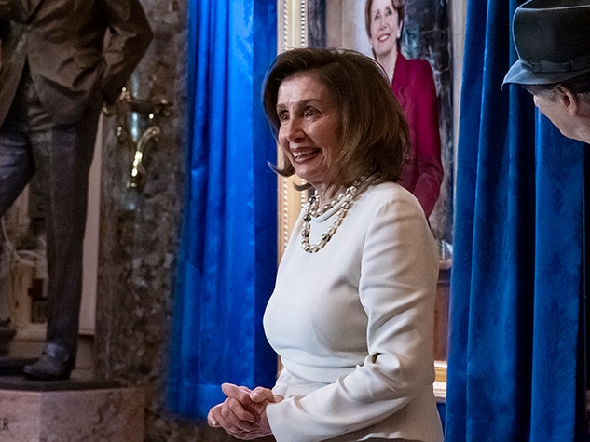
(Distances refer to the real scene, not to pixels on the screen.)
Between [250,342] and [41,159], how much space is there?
1141 millimetres

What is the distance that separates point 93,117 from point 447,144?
1.50 meters

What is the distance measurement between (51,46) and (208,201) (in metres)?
0.95

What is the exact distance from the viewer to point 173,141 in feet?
18.2

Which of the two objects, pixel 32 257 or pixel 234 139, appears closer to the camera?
pixel 234 139

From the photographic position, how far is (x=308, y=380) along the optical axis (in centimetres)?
205

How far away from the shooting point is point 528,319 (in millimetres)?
3621

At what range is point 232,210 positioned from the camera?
16.9 ft

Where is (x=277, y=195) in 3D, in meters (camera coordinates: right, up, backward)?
(-0.08, 0.11, -5.17)

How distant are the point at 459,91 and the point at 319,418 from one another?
2600mm

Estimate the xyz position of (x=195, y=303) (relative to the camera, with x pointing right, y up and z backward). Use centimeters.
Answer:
(-43, -36, -523)

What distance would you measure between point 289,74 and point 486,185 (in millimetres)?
1673

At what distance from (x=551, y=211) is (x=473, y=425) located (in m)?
0.69

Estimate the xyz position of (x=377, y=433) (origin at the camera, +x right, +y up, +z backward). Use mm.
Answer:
(129, -335, -1915)

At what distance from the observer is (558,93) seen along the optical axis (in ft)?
7.29

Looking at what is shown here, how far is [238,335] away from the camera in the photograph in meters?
5.04

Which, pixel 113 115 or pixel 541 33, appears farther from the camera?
pixel 113 115

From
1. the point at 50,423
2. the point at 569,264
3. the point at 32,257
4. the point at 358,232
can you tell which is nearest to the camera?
the point at 358,232

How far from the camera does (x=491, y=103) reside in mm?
3719

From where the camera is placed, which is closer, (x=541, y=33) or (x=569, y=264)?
(x=541, y=33)

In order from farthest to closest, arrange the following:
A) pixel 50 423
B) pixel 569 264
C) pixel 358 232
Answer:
pixel 50 423, pixel 569 264, pixel 358 232

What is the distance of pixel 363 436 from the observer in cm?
192

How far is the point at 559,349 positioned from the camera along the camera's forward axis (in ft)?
11.4
